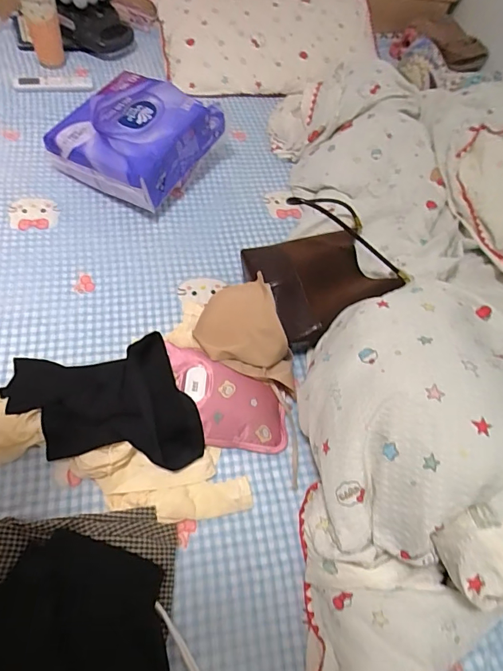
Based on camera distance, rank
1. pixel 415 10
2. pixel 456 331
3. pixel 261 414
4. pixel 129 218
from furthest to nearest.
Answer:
pixel 415 10, pixel 129 218, pixel 261 414, pixel 456 331

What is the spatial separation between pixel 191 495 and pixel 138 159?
641mm

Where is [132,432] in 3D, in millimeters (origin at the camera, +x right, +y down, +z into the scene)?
(-177, 144, 621)

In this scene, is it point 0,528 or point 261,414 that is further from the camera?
point 261,414

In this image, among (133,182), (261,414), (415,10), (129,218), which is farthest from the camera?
(415,10)

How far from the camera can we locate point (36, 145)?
0.95 m

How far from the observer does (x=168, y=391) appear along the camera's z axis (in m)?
0.65

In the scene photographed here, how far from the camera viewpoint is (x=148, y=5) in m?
1.19

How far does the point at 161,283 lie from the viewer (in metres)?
0.85

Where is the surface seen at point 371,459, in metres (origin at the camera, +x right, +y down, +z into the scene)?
(0.154, 0.159, 0.538)

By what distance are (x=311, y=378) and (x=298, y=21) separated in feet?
3.66

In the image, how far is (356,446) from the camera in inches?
20.46

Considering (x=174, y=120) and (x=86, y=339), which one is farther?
(x=174, y=120)

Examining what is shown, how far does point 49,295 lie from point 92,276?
0.284 ft

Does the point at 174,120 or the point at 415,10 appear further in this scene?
the point at 415,10

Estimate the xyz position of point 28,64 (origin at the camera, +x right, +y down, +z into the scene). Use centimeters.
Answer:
(-57.7, -70.1, 108.4)

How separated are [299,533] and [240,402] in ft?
0.72

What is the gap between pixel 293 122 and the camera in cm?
104.9

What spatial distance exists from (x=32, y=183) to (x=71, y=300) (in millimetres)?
339

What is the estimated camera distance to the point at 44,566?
533 mm

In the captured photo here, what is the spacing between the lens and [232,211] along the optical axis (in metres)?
0.98

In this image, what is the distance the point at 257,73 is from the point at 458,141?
58.5 cm

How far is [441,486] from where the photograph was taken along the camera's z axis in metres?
0.46
